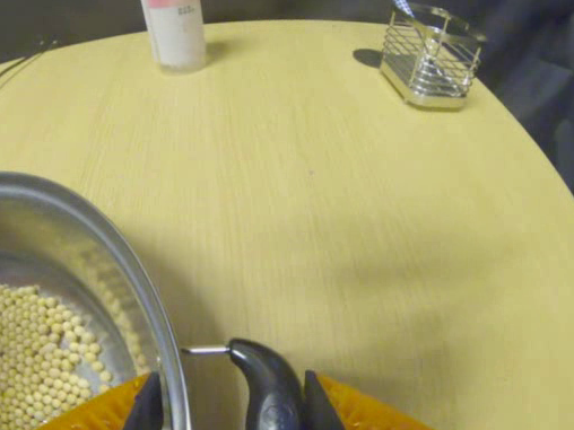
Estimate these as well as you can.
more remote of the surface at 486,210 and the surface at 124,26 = surface at 124,26
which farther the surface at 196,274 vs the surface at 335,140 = surface at 335,140
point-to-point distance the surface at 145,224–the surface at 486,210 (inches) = 10.7
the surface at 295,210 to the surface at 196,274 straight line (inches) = 3.5
